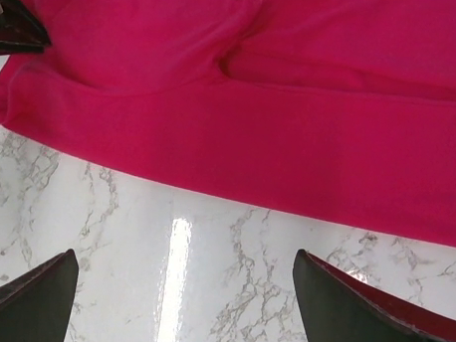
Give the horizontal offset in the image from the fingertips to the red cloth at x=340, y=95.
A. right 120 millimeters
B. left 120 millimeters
A
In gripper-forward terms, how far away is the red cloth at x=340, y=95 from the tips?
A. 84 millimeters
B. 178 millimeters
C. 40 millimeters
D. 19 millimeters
B
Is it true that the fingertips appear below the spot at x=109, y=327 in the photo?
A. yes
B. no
B
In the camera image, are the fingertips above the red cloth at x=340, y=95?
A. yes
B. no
B
